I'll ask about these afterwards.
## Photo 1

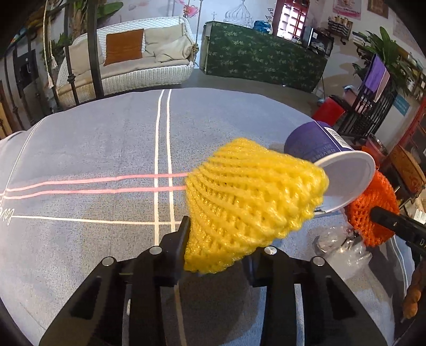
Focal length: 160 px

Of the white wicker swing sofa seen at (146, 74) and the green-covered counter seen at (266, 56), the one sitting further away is the green-covered counter.
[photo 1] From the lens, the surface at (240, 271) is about 11.2 cm away.
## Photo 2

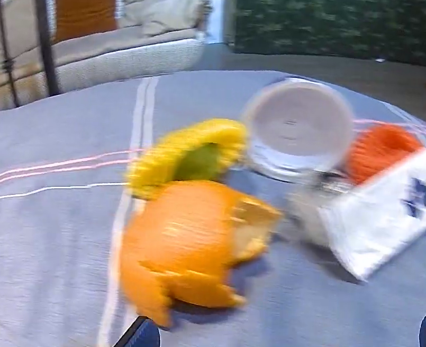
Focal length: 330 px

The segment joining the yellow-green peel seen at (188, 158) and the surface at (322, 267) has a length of 12.3 cm.
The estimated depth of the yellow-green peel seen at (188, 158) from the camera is 24.4 cm.
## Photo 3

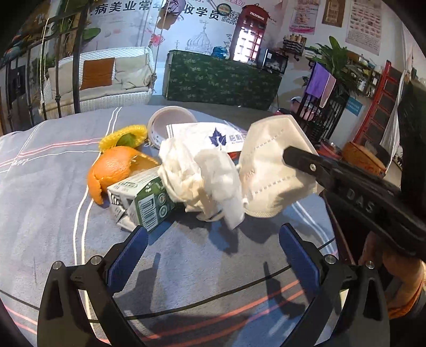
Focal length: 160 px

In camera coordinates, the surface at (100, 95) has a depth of 97.3 cm.
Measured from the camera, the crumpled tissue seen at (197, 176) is 14.8 cm away.
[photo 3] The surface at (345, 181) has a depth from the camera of 7.3 cm.
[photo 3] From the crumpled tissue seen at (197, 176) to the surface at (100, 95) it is 141.8 cm.
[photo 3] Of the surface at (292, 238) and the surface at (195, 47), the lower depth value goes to the surface at (292, 238).
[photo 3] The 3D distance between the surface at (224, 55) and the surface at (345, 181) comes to 276.9 cm.
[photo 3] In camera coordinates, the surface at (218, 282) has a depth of 13.6 cm.
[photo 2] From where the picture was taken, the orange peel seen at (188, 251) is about 16.9 cm away.
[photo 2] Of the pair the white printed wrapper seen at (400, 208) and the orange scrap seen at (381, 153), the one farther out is the orange scrap.
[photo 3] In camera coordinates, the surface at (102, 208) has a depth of 17.2 cm.
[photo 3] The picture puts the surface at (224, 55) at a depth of 203.5 cm.
